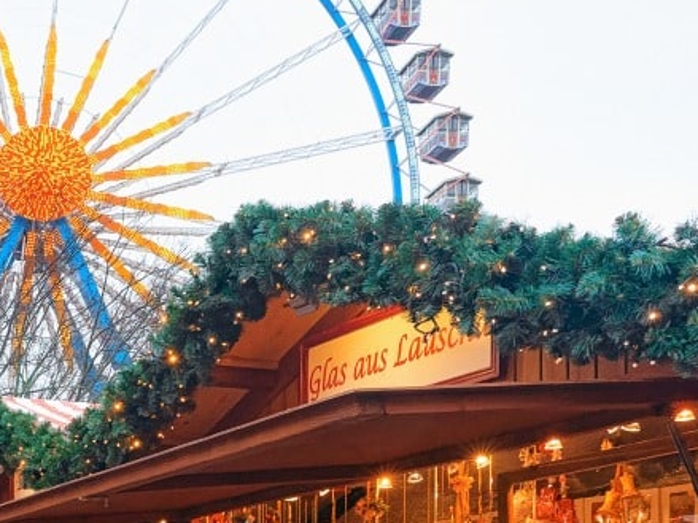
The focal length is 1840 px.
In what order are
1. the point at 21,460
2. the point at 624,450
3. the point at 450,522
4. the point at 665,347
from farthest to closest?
the point at 21,460 → the point at 450,522 → the point at 624,450 → the point at 665,347

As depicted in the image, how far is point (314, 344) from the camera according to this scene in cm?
816

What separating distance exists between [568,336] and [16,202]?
14.8m

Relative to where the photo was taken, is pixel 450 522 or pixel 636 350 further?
pixel 450 522

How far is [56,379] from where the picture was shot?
28.8 m

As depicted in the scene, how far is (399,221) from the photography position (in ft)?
20.3

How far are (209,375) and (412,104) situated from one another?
14.7 meters

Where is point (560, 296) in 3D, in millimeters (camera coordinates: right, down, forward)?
(602, 101, 5320)

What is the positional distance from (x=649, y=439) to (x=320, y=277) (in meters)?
1.34

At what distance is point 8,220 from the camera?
19666 mm

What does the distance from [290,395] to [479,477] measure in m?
1.40

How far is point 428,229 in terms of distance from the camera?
19.7ft

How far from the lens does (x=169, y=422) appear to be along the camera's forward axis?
26.8 ft

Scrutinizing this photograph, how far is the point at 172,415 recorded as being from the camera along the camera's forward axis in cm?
806

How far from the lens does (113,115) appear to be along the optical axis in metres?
20.2

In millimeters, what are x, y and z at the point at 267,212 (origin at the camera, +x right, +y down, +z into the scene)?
(-306, -186, 6968)

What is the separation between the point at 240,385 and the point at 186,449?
2.48 meters

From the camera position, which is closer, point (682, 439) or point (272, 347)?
point (682, 439)

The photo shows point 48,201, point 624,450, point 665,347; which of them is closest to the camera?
point 665,347

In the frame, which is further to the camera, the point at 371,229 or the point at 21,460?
the point at 21,460

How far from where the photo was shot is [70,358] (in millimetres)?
18994

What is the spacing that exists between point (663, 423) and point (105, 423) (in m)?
3.31

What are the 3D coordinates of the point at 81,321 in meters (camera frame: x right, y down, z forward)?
(-2.94, 0.66, 20.20)
